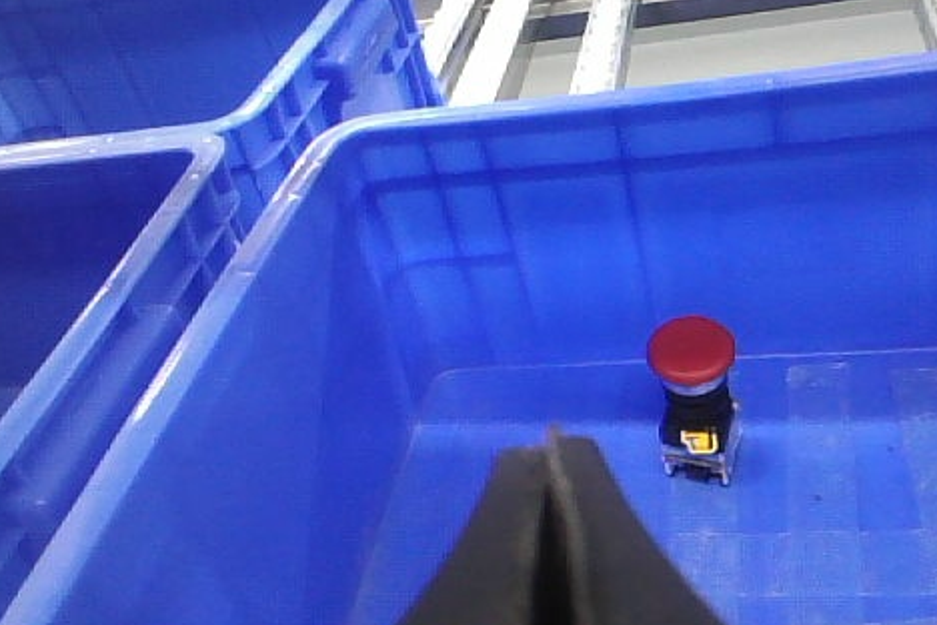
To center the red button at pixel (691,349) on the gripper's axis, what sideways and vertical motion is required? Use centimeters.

right: 6.6 cm, down: 12.1 cm

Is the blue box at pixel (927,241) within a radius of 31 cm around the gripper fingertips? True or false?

false

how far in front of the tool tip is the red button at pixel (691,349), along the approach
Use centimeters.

around 28.9 cm

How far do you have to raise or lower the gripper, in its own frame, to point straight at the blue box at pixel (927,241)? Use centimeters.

down: 8.7 cm

